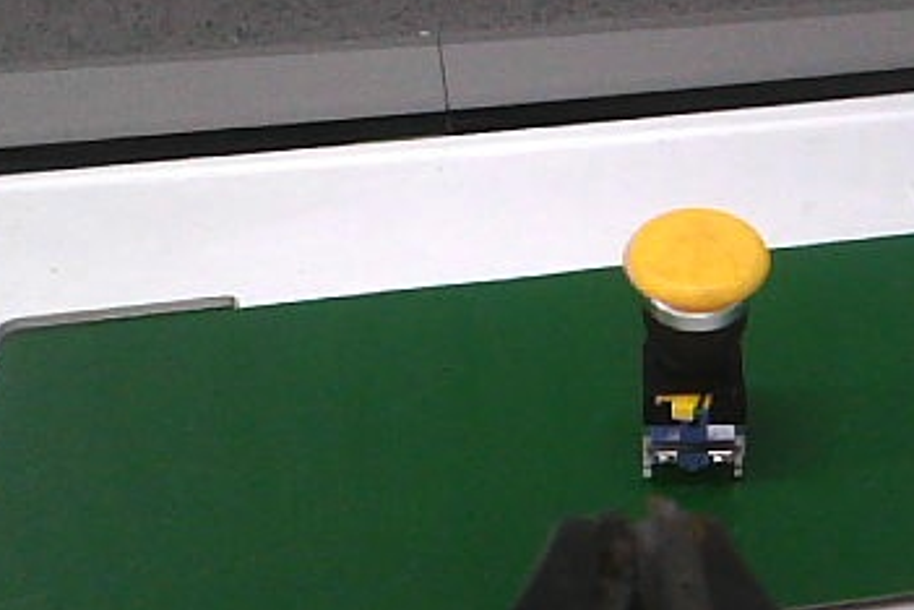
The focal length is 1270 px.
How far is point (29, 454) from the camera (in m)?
0.385
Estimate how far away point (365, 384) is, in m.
0.406
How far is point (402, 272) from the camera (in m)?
0.555
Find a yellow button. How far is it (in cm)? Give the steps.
Position in the image: (696, 259)
Endpoints: (626, 260), (769, 260)
Span in pixels = 769 − 626 = 143 px
Physical span ≈ 3.7 cm
Depth = focal length × physical span ÷ span in pixels = 1270 × 3.7 ÷ 143 = 32.9 cm
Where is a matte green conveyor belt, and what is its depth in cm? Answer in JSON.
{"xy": [256, 496], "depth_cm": 37.2}
